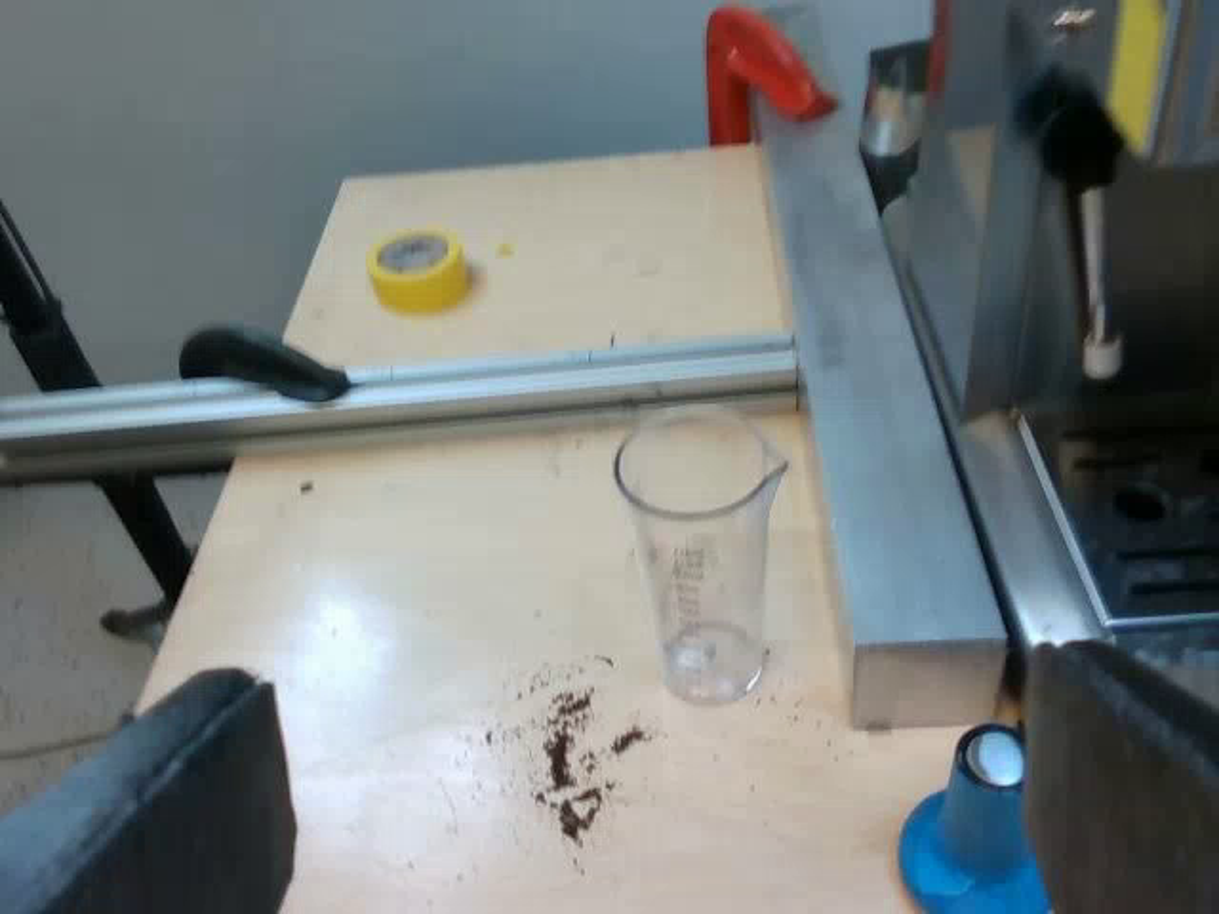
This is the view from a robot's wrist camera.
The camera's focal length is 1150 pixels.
I'd like to know the width of the yellow tape roll at (416, 267). (Unit: cm) Round it. Write numbers in words.

Five centimetres

Estimate depth: the espresso machine at (1052, 223). (Unit: cm) Round it. Write numbers in words.

Forty-one centimetres

Given the metal rail at (172, 427) and the blue tamper at (962, 848), return the one farther from the camera.

The metal rail

Give the depth of the yellow tape roll at (416, 267) relative to the camera. (Unit: cm) Round it. Write numbers in words.

Sixty-five centimetres

